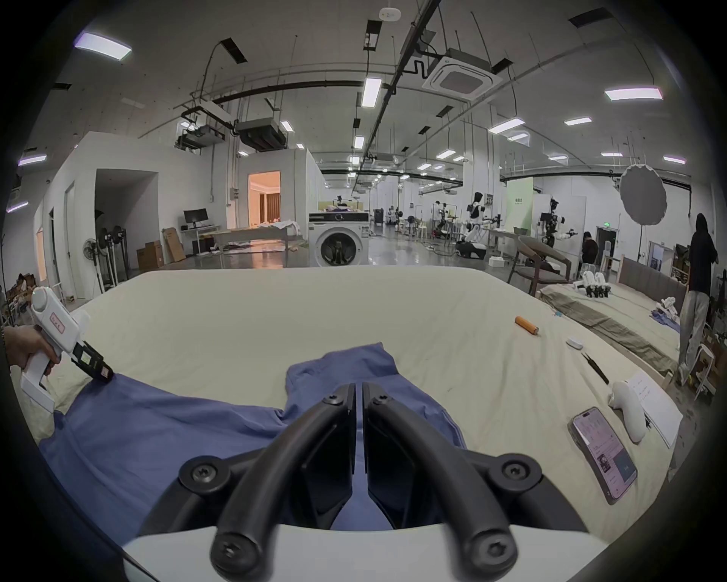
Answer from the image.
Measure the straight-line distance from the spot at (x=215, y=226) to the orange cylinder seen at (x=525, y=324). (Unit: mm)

7135 millimeters

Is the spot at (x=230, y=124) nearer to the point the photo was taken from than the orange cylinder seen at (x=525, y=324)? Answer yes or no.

No

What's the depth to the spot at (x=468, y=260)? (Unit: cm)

430.1 centimeters

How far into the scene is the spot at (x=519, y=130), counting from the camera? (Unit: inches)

210.9 inches

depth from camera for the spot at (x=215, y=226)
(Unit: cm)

526.8 centimeters

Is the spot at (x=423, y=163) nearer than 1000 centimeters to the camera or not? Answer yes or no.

Yes

